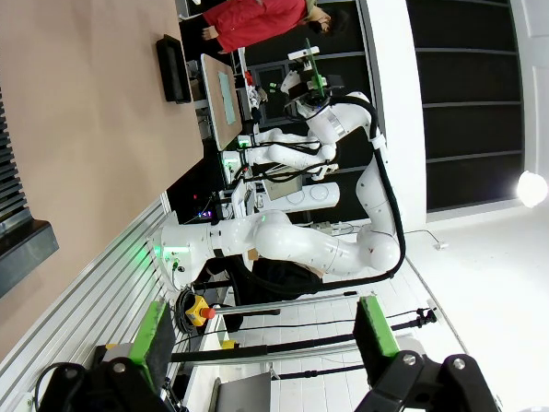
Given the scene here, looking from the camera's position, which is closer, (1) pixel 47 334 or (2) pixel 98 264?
(1) pixel 47 334

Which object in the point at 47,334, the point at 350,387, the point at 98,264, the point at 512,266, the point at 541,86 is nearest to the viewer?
the point at 47,334

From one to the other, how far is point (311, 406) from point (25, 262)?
2.560 meters

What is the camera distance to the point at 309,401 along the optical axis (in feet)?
7.561

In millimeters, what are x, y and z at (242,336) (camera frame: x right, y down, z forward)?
(-326, 1359, 3283)

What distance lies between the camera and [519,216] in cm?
464.0

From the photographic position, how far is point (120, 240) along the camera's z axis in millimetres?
747

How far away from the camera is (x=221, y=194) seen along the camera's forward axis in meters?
2.053

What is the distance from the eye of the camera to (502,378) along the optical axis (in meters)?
2.102

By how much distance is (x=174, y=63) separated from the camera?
83.9 centimetres

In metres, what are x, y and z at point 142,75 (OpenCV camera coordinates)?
(-0.283, -0.284, 0.645)

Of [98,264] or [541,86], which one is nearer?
[98,264]

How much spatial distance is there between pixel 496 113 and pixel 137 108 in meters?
5.867

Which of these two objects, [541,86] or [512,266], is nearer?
[512,266]

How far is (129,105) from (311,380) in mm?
2610

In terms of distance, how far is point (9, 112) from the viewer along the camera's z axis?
26.7 centimetres

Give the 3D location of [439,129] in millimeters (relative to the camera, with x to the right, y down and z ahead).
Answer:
(2620, -1216, 4762)

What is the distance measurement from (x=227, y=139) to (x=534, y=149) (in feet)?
17.744

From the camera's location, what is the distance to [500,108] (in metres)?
4.613

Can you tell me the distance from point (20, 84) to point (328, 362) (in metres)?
2.951

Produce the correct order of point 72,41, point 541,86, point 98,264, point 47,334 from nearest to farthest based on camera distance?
1. point 72,41
2. point 47,334
3. point 98,264
4. point 541,86

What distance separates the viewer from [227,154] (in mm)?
2075

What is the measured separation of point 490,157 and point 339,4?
11.628ft
